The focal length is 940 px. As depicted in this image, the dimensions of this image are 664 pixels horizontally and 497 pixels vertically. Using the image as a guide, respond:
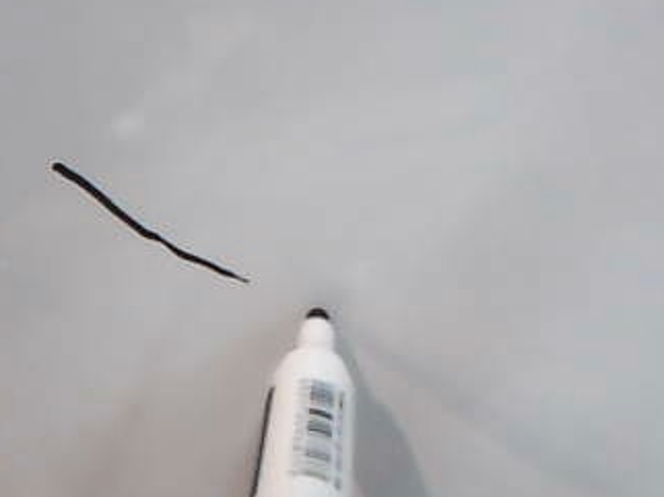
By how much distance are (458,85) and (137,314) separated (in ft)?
0.293

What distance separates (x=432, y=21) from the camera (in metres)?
0.146

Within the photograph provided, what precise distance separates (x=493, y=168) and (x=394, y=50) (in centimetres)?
2.5

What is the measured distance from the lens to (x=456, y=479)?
189mm

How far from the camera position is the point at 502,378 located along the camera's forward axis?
17.3 cm

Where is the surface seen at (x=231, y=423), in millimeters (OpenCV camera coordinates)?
(-22, 39, 205)

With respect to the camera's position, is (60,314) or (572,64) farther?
(60,314)

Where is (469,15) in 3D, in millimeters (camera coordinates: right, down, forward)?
(21, -35, 144)

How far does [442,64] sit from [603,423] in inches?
2.82

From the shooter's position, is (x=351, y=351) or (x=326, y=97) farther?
(x=351, y=351)

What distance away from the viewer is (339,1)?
150 mm

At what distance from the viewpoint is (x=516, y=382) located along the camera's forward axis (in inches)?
6.76

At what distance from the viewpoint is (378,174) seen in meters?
0.162

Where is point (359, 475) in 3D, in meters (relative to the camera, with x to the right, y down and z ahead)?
(0.006, 0.049, 0.198)

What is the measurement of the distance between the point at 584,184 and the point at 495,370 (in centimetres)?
4.1

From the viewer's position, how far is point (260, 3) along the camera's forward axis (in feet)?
0.509

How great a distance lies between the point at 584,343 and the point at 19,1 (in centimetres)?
11.8

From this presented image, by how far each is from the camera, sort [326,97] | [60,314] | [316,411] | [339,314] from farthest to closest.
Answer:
[60,314] → [339,314] → [326,97] → [316,411]

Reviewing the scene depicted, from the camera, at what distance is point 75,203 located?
0.191m

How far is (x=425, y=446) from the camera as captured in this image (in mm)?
187

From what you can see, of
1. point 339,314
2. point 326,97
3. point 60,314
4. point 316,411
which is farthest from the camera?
point 60,314
